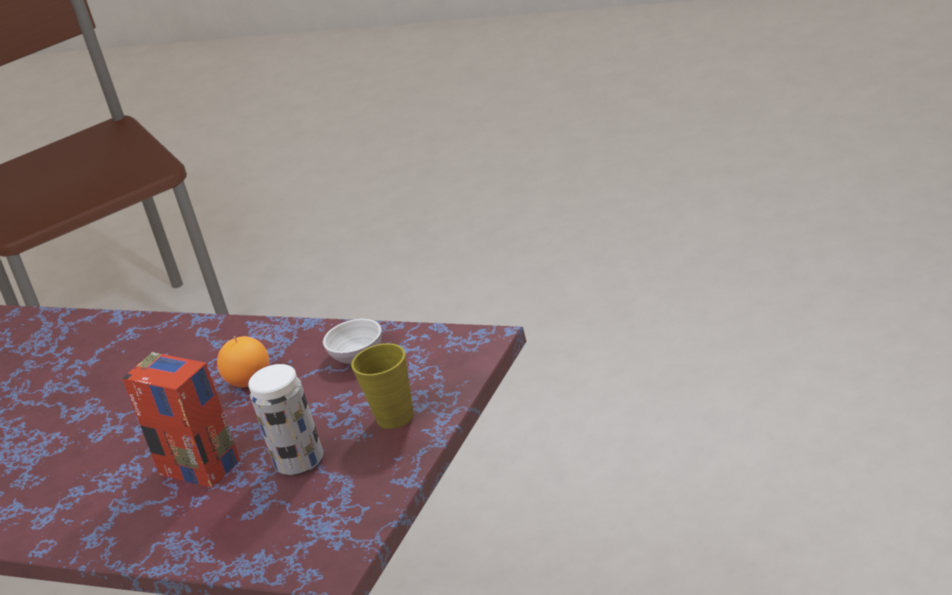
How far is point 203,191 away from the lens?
5019 mm

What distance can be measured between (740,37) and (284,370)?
2.867 m

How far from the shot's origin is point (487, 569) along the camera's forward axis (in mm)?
3446

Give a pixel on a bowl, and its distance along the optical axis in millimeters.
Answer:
[352,338], 2797 millimeters

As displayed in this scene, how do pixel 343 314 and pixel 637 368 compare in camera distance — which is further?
pixel 343 314

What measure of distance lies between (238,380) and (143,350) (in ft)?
0.839

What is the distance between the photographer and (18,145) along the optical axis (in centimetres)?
554.5

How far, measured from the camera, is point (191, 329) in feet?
9.677

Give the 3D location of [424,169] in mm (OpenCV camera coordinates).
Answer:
(-132, -325, 4845)

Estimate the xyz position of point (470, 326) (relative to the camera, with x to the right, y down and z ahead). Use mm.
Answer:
(-8, 43, 2777)

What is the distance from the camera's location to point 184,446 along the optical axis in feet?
8.377

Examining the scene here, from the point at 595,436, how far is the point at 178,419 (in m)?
1.352

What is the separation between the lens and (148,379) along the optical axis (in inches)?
99.38

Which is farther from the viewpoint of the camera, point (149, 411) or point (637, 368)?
point (637, 368)

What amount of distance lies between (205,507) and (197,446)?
0.269 feet

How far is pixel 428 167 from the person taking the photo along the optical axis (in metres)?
4.851

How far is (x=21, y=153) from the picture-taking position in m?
5.492

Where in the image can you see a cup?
(385, 384)

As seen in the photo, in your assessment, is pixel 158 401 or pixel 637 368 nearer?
pixel 158 401
